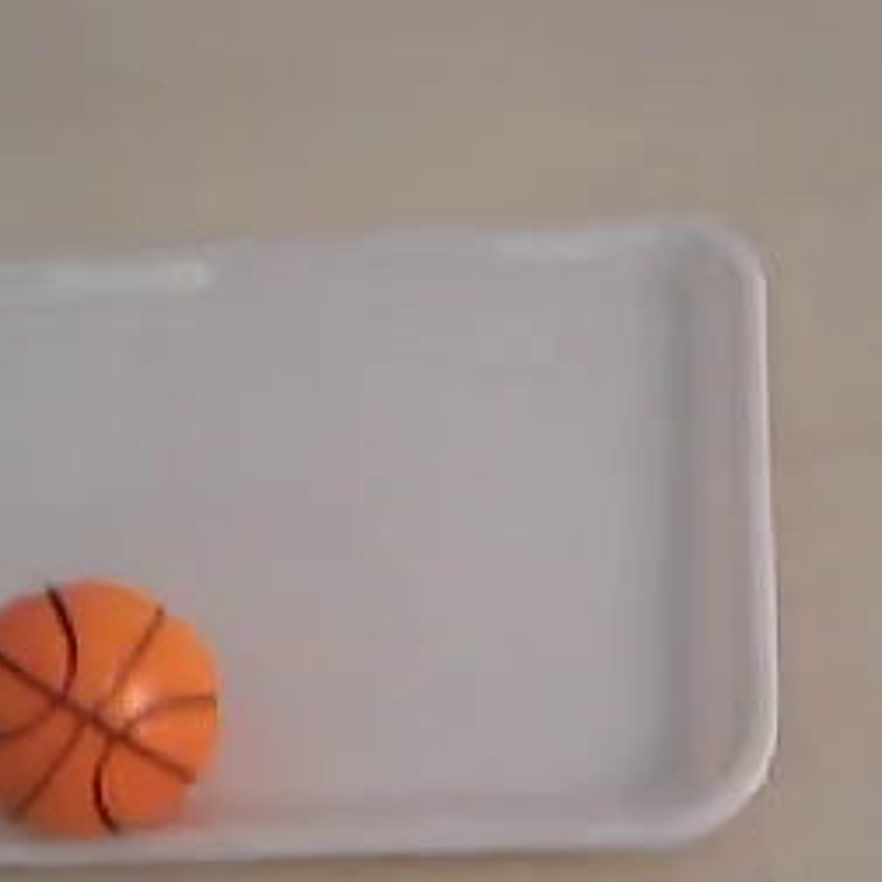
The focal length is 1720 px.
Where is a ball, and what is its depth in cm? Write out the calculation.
Location: (85, 708)
Endpoints: (84, 582), (84, 838)
Size in the image = 838 − 582 = 256 px
Actual size ≈ 5.6 cm
Depth = focal length × actual size ÷ size in the image = 1720 × 5.6 ÷ 256 = 37.6 cm
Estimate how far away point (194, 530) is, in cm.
46.7
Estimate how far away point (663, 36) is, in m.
0.553
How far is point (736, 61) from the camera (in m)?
0.540
